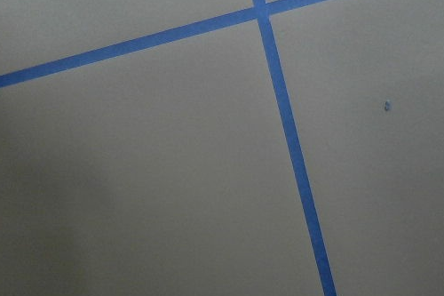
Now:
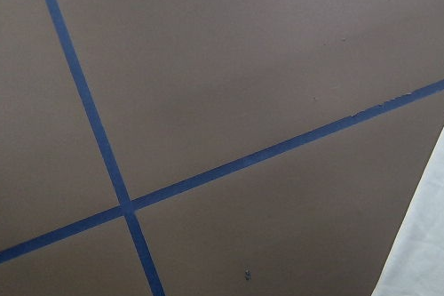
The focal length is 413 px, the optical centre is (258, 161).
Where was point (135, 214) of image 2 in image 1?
[269, 19]
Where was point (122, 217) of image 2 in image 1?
[255, 20]
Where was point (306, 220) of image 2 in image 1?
out of view
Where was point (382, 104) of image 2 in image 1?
out of view
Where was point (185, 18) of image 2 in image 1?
out of view
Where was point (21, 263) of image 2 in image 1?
[146, 56]
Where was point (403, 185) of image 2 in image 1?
out of view
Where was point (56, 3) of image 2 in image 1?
out of view
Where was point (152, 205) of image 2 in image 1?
[289, 11]
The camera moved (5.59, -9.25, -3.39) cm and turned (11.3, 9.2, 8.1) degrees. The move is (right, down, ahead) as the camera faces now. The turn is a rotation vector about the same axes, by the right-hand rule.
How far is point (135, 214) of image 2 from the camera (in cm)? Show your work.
In image 1: (269, 19)
Lens distortion: small
Without the rotation = (269, 19) rotated by (-11.3, -9.2, -8.1) degrees = (189, 109)
Shift in y = 109 - 214 = -105 px
Pixels from centre = 109 - 161 = -52 px
Depth = (focal length * move down - pixels from centre * move ahead) / shift = (413 * (-9.25) - (-52) * (-3.39)) / (-105) = (-3820.25 - 176.28) / (-105) = -3996.53 / (-105) = 38.1 cm
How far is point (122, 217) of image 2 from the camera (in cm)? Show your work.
In image 1: (255, 20)
Lens distortion: small
Without the rotation = (255, 20) rotated by (-11.3, -9.2, -8.1) degrees = (176, 111)
Shift in y = 111 - 217 = -106 px
Pixels from centre = 111 - 161 = -50 px
Depth = (focal length * move down - pixels from centre * move ahead) / shift = (413 * (-9.25) - (-50) * (-3.39)) / (-106) = (-3820.25 - 169.5) / (-106) = -3989.75 / (-106) = 37.6 cm
